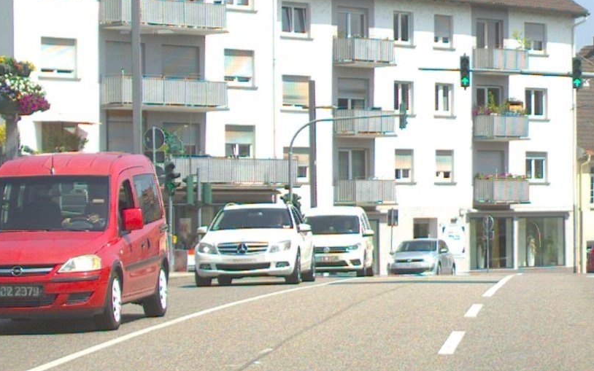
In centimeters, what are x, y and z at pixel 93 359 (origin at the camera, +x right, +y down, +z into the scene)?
(-159, 136, 1972)

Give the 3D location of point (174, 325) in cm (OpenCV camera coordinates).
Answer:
(-116, 133, 2396)

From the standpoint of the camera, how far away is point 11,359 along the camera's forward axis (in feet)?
65.4

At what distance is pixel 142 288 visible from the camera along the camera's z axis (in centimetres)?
2428

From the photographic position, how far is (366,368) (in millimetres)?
18319

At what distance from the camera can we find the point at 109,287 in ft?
78.4

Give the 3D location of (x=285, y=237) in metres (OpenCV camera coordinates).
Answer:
(-0.19, 0.89, 42.74)

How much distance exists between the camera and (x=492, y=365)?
18.7m

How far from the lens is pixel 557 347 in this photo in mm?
20719

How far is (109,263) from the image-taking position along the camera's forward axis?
78.9ft

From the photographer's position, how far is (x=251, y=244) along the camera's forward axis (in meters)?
42.9

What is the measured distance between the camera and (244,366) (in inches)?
732
